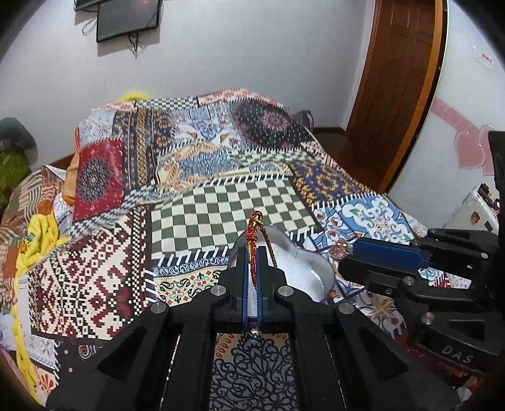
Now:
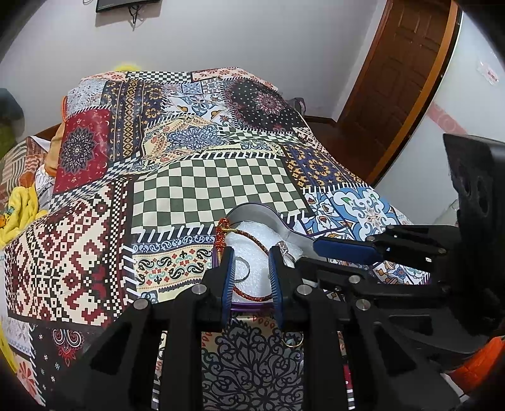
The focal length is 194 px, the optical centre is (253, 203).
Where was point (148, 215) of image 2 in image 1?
[166, 241]
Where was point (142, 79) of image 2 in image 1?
[150, 108]
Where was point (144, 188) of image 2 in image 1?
[161, 217]
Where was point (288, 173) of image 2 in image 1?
[296, 191]
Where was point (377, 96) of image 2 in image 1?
[382, 99]
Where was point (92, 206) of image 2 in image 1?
[113, 235]
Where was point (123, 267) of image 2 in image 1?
[145, 289]
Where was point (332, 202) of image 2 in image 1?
[340, 215]
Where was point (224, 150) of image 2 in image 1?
[233, 176]
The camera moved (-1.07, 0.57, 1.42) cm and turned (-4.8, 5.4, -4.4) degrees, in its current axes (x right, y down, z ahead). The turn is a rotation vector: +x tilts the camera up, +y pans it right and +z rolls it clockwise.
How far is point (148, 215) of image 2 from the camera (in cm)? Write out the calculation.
Match in image 1: (166, 241)
Lens distortion: too large to triangulate
Depth ≈ 17.3 cm
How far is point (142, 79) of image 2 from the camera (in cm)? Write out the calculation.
Match in image 1: (150, 108)
Lens distortion: too large to triangulate
Depth ≈ 46.4 cm
